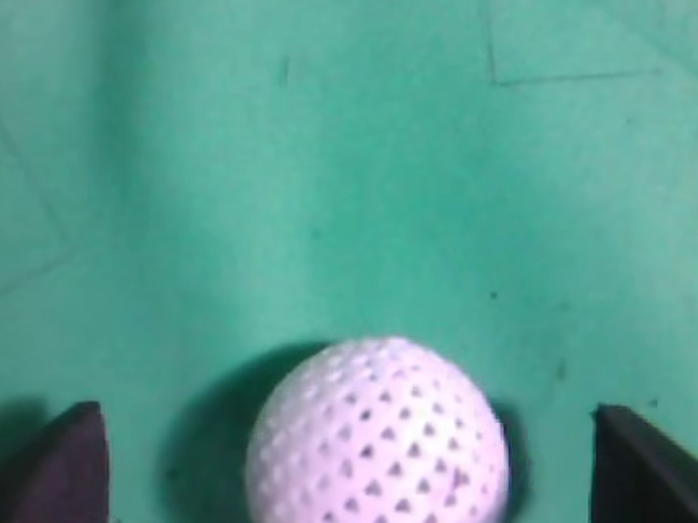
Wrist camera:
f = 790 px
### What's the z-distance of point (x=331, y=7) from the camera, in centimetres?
The camera is 14.7 cm from point (x=331, y=7).

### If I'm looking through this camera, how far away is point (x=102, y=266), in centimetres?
Maybe 15.1 cm.

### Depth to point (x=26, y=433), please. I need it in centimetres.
Roughly 15.3 cm from the viewpoint.

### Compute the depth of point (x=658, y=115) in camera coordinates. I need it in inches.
It's roughly 5.7 in from the lens.

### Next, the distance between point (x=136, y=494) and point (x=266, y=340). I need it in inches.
They're about 2.6 in apart.

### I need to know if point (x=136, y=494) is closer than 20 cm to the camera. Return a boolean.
True

